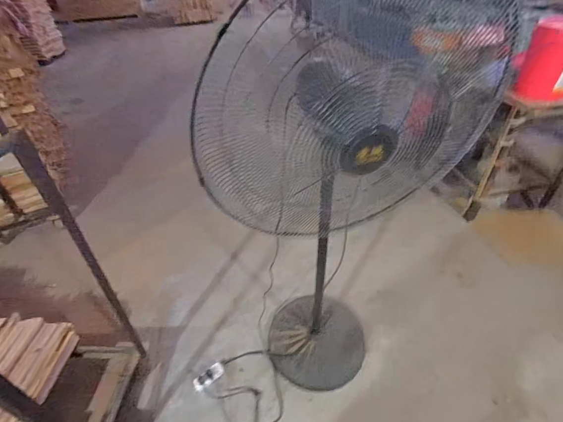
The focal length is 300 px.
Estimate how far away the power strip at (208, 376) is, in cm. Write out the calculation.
Opposite edges: (194, 388), (224, 364)
Actual size ~ 17.0 cm
Size in the image = sqrt((224 - 194)**2 + (388 - 364)**2) = 38 px
Depth = focal length * actual size / size in the image = 300 * 17.0 / 38 = 134.2 cm
